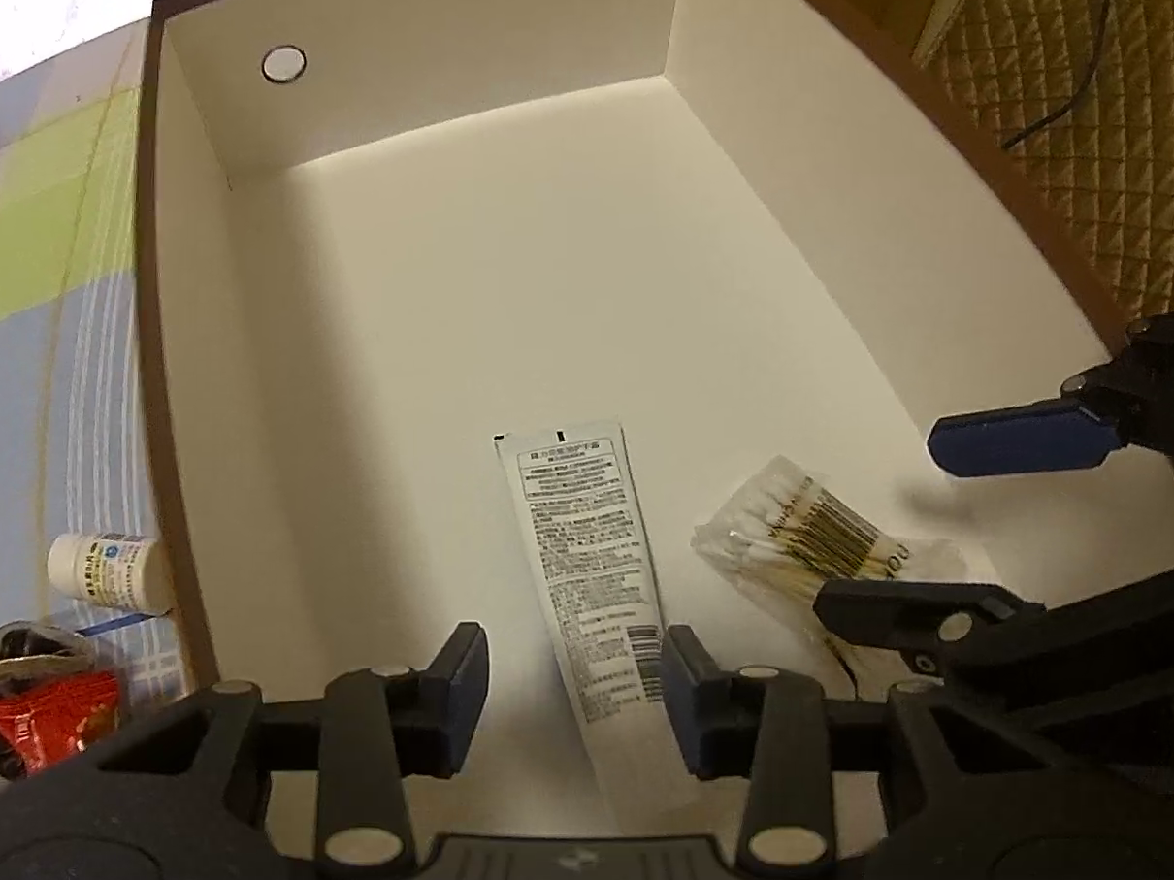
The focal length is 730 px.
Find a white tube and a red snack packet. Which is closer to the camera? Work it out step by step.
White tube: at (593, 592), depth ≈ 22.5 cm
Red snack packet: at (49, 708), depth ≈ 17.4 cm
Comparison: 17.4 < 22.5
Closer to the camera: red snack packet
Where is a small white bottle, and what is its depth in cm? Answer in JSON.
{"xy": [103, 568], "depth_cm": 21.0}
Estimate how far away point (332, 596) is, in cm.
23.4
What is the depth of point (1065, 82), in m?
0.484
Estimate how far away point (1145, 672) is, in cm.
7.9
